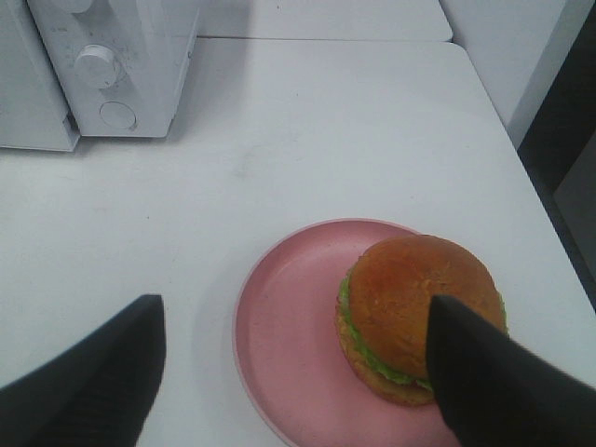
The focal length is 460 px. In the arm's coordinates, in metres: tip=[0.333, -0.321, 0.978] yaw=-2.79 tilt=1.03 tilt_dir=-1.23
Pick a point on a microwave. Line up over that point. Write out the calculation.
Microwave: pixel (103, 65)
Where the gripper would land: below the picture
Error right in the picture ≈ -0.170 m
Error up in the picture ≈ 0.318 m
Picture right, in the arm's axes = (cos(yaw), sin(yaw)) = (cos(-2.79), sin(-2.79)) = (-0.939, -0.344)
Picture up, in the arm's axes = (-sin(yaw), cos(yaw)) = (0.344, -0.939)
Move = error right * picture right + error up * picture up = -0.170 * (-0.939, -0.344) + 0.318 * (0.344, -0.939) = (0.269, -0.240) m
Goal = tip + move = (0.333, -0.321) + (0.269, -0.240) = (0.602, -0.561) m
Distance to move = sqrt(0.269^2 + (-0.240)^2) = 0.361 m
Lined up already (within 0.02 m)? 0.361 >= 0.02, so no
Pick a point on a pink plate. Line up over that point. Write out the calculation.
Pink plate: pixel (290, 345)
Where the gripper would land: below the picture
Error right in the picture ≈ 0.005 m
Error up in the picture ≈ 0.090 m
Picture right, in the arm's axes = (cos(yaw), sin(yaw)) = (cos(-2.79), sin(-2.79)) = (-0.939, -0.344)
Picture up, in the arm's axes = (-sin(yaw), cos(yaw)) = (0.344, -0.939)
Move = error right * picture right + error up * picture up = 0.005 * (-0.939, -0.344) + 0.090 * (0.344, -0.939) = (0.026, -0.086) m
Goal = tip + move = (0.333, -0.321) + (0.026, -0.086) = (0.359, -0.407) m
Distance to move = sqrt(0.026^2 + (-0.086)^2) = 0.090 m
Lined up already (within 0.02 m)? 0.090 >= 0.02, so no
